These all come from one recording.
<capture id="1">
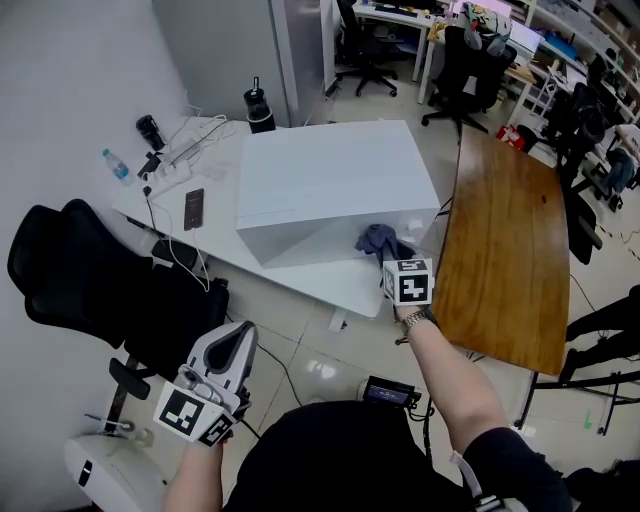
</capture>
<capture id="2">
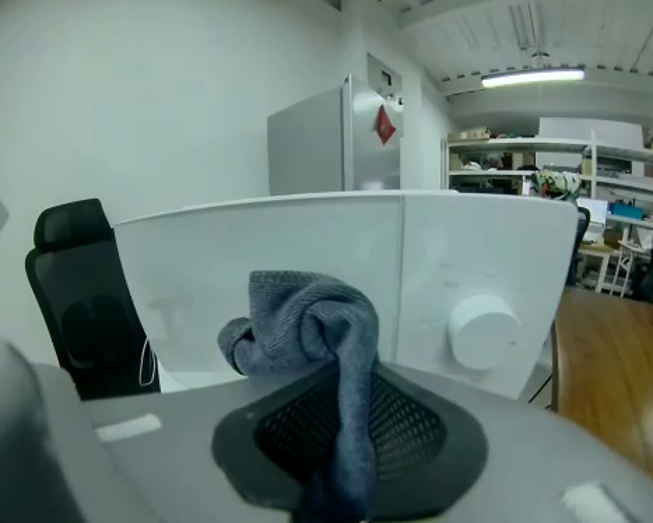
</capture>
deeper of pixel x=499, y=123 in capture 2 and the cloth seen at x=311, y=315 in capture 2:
pixel x=499, y=123 in capture 2
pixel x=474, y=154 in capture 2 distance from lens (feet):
8
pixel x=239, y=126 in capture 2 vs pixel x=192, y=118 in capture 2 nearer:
pixel x=192, y=118 in capture 2
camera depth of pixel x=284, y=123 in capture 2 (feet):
3
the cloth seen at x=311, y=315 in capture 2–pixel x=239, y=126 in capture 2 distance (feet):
4
